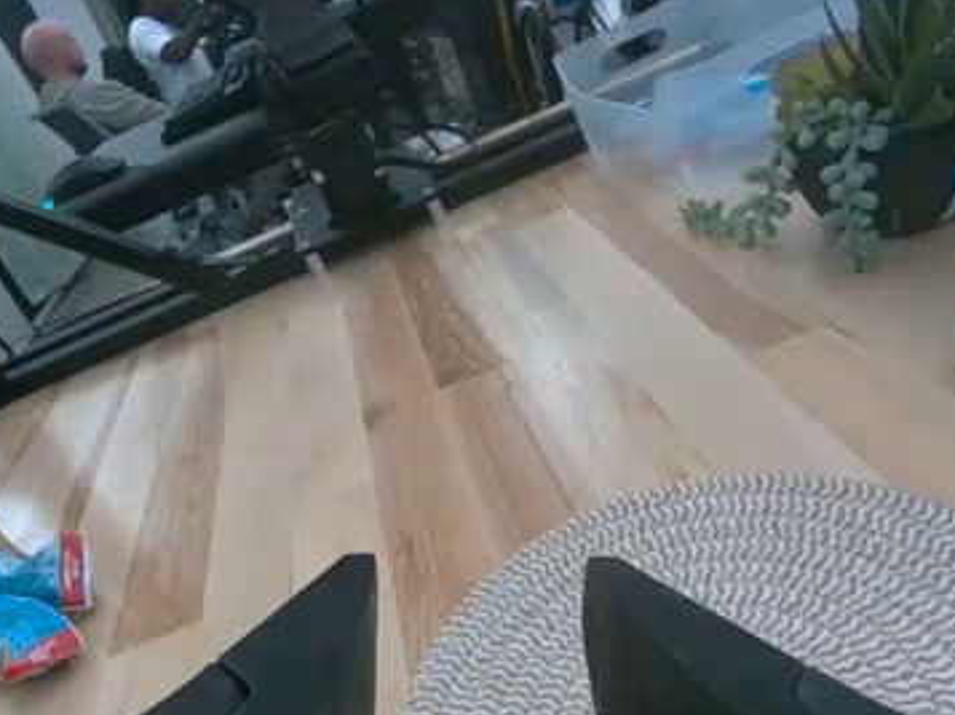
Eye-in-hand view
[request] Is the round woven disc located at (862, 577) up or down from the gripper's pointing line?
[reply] down
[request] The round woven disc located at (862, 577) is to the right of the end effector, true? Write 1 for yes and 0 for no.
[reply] 1
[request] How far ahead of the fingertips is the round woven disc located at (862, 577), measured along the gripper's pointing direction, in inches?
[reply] 4.9
